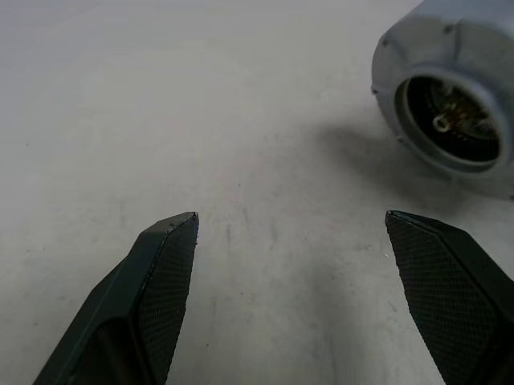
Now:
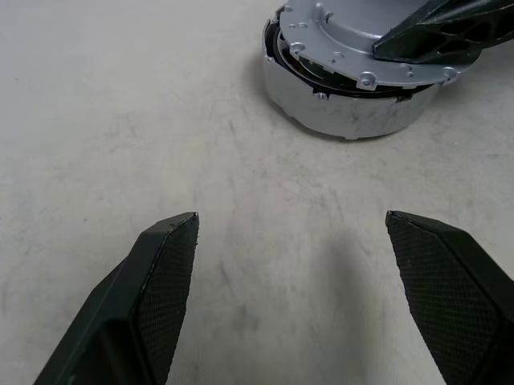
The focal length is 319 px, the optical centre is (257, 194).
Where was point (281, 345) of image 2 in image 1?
out of view
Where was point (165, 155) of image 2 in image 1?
hidden
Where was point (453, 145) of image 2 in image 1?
hidden
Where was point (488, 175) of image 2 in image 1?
hidden
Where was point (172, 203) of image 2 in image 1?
hidden
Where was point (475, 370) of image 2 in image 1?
on the gripper
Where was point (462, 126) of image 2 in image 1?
hidden
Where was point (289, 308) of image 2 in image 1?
out of view
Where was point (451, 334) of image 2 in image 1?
on the gripper
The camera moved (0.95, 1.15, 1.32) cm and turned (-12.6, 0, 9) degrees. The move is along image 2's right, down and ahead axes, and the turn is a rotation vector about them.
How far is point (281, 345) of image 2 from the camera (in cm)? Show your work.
In image 1: out of view, so can't triangulate
Depth ~ 11.7 cm
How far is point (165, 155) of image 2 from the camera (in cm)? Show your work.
In image 1: hidden, so can't triangulate
Depth ~ 16.2 cm
